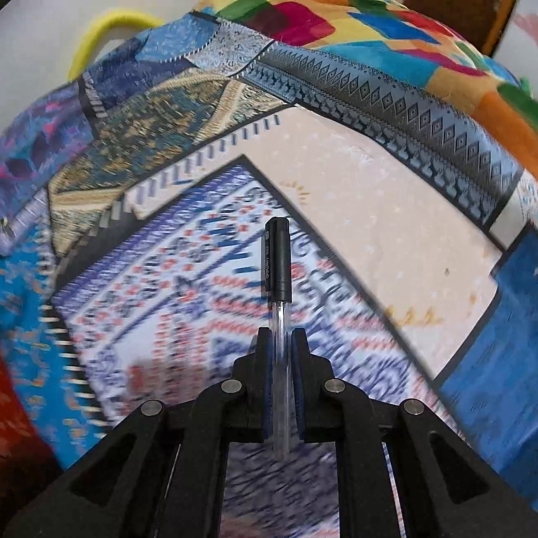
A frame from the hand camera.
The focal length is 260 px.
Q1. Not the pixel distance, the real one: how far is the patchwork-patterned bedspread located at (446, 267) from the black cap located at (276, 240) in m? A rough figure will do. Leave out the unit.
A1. 0.12

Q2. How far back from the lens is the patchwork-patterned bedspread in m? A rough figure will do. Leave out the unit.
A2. 0.15

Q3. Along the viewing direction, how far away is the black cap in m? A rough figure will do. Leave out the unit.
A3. 0.14

